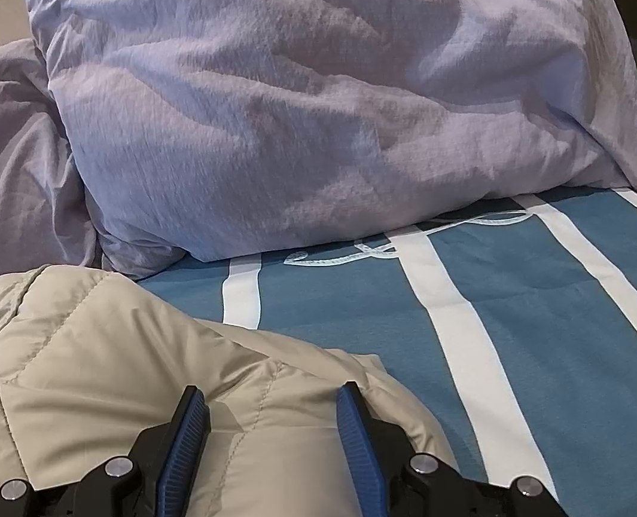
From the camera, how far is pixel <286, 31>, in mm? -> 221 millimetres
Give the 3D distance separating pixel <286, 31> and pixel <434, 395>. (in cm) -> 24.4 centimetres
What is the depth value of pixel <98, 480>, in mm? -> 60 millimetres
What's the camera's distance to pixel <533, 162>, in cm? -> 26.8 centimetres
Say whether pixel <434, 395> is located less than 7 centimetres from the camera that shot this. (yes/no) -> No
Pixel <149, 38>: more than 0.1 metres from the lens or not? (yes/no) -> Yes
